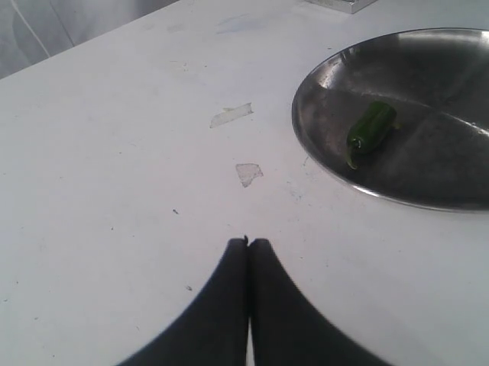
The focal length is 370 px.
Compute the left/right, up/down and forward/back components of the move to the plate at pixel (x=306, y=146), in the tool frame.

5.3 cm right, 2.7 cm down, 21.3 cm forward

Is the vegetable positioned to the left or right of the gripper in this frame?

right

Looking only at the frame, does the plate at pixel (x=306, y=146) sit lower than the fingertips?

no

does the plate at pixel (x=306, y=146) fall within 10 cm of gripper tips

no

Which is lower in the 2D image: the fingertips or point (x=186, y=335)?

point (x=186, y=335)

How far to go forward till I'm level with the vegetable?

19.6 cm

